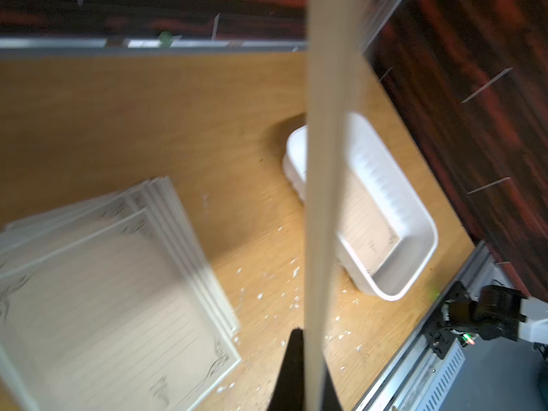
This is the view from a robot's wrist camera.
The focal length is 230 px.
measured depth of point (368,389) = 38.9 cm
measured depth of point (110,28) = 42.3 cm
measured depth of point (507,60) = 47.4 cm
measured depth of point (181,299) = 34.6 cm
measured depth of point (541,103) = 44.9 cm
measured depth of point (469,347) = 49.0 cm
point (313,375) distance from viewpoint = 7.1 cm
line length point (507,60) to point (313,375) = 75.4 cm
